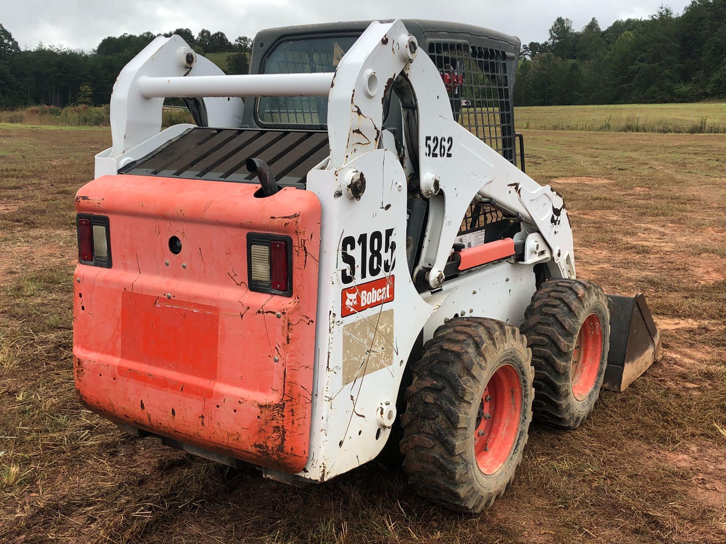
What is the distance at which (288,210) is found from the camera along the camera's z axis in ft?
8.25

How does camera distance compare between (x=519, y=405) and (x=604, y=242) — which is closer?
(x=519, y=405)

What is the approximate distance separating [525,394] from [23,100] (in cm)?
7542

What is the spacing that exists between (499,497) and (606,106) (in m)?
63.1

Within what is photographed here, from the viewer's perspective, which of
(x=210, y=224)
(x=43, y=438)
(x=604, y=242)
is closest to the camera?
(x=210, y=224)

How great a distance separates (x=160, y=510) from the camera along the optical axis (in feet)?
10.8

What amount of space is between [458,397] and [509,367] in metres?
0.55

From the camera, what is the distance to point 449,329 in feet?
10.5

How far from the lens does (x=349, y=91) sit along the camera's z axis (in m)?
2.62

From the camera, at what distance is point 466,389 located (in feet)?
9.81

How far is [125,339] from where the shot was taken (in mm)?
2984

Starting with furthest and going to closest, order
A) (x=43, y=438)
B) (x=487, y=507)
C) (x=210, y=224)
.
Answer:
(x=43, y=438)
(x=487, y=507)
(x=210, y=224)

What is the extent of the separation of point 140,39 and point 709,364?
66.7 metres

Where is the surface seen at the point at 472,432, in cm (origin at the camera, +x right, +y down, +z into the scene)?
(47, 69, 306)

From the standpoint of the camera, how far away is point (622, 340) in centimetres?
483

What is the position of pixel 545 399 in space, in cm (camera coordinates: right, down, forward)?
(104, 73, 406)

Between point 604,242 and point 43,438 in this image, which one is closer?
point 43,438

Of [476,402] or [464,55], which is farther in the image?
[464,55]

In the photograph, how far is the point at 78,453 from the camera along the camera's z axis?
3861 mm

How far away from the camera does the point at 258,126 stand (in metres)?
4.21

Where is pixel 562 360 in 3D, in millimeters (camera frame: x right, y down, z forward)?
(1112, 493, 3967)

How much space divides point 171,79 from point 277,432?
5.69 ft

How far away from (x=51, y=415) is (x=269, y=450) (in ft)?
7.39
